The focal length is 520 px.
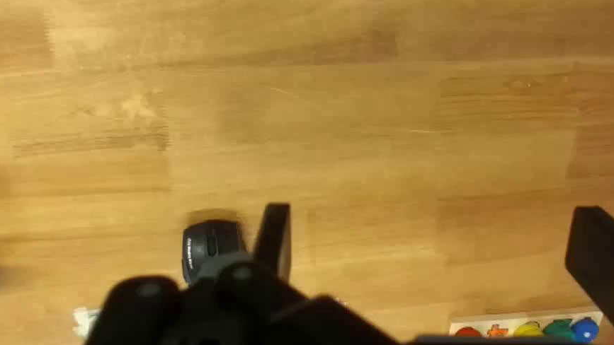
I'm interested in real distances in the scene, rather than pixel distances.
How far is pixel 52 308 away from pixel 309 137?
327 mm

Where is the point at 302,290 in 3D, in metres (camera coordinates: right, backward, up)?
(-0.005, -0.593, -0.134)

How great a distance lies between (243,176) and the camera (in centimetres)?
51.5

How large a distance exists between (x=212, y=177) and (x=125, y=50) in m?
0.14

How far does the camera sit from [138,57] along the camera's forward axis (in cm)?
44.8

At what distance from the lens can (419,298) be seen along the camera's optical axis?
24.55 inches

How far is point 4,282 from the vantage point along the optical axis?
21.17 inches

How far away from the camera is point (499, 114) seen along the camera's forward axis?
1.705 feet

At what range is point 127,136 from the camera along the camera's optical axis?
1.575 feet

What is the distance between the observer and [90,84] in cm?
45.4

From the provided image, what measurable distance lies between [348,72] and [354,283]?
0.25 metres

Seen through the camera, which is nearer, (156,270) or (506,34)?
(506,34)

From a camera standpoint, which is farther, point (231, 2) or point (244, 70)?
point (244, 70)

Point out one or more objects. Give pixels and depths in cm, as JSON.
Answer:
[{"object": "wooden stacking toy", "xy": [483, 324], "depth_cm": 64.7}, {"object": "scroll wheel", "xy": [211, 246], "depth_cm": 51.7}, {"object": "desk", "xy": [334, 119], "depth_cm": 49.9}]

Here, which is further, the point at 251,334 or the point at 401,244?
the point at 401,244

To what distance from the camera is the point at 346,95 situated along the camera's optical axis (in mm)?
489

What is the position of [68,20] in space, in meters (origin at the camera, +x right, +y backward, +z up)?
(-0.192, -0.427, 0.124)

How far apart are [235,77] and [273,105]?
44mm
